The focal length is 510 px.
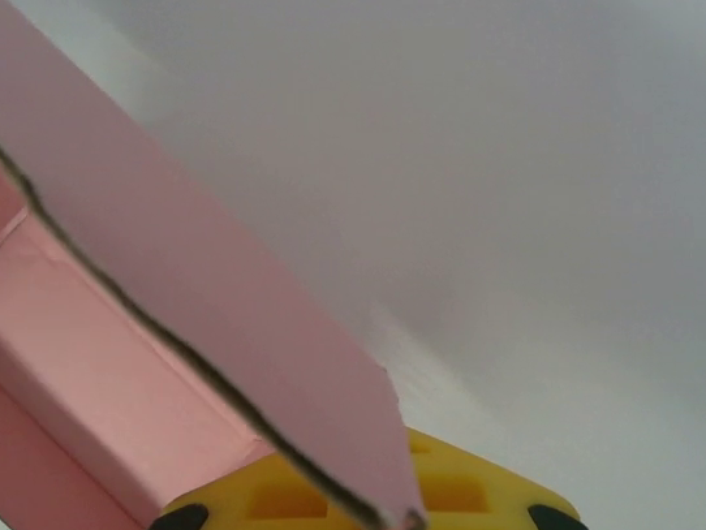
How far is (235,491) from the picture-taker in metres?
0.068

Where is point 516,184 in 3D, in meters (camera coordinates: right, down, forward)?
(0.064, -0.032, 0.197)

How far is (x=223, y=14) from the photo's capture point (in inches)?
8.70

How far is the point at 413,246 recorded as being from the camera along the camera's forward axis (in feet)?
0.660

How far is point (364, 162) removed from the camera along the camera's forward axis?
0.678 feet

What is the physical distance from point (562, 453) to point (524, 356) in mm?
38

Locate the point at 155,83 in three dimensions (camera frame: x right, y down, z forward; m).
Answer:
(-0.087, -0.080, 0.223)

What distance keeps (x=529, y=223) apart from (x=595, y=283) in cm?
3.3

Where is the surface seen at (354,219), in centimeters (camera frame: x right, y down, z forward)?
(0.1, -1.8, 20.5)

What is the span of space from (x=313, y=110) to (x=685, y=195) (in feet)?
0.488

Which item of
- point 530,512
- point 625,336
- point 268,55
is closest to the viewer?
point 530,512

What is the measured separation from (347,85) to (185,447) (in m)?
0.161

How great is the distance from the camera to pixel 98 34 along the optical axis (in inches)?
9.02

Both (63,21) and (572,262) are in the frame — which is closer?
(572,262)

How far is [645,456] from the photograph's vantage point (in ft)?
0.596

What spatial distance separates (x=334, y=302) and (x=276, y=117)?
0.081 m

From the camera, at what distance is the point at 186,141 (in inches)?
8.61

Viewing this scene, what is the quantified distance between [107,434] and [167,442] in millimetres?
24

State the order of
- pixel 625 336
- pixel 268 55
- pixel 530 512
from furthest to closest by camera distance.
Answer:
pixel 268 55 > pixel 625 336 > pixel 530 512

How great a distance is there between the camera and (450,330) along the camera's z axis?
7.73 inches

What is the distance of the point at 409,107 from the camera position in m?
0.206
